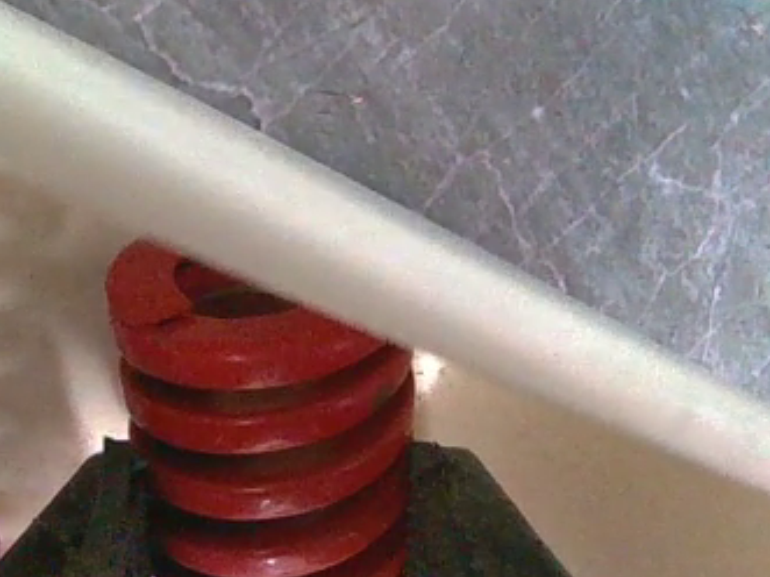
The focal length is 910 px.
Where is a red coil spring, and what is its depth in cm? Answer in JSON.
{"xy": [271, 415], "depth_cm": 8.1}
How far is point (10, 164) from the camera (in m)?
0.090
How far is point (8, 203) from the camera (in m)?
0.092
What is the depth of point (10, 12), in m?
0.090
